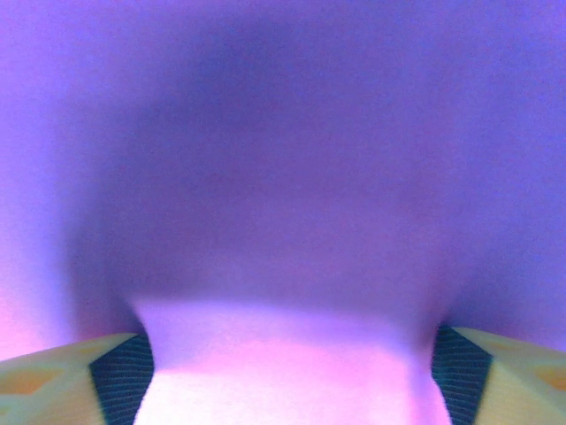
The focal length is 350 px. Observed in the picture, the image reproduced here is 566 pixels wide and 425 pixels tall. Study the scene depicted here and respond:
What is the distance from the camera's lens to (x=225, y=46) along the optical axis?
67 mm

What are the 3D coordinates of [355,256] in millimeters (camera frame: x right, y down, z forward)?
(17, 10, 84)

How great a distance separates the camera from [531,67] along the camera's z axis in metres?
0.069

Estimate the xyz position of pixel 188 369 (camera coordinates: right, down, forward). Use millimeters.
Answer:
(-27, 43, 96)

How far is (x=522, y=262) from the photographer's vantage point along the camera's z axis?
3.35 inches

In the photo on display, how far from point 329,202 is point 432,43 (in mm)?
38

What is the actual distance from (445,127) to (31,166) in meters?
0.090

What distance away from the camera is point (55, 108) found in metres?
0.071

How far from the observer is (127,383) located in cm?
8.1

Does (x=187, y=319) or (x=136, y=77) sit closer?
(x=136, y=77)

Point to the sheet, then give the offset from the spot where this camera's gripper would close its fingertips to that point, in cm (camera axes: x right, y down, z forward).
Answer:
(283,177), offset (-0.2, -4.3, -1.6)

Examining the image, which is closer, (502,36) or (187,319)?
(502,36)

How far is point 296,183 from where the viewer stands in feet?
0.253

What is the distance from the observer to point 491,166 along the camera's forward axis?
0.076 m

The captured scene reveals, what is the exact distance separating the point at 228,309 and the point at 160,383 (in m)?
0.033

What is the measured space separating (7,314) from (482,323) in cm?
12.4

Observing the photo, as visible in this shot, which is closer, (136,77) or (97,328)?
(136,77)

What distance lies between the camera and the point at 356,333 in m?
0.092
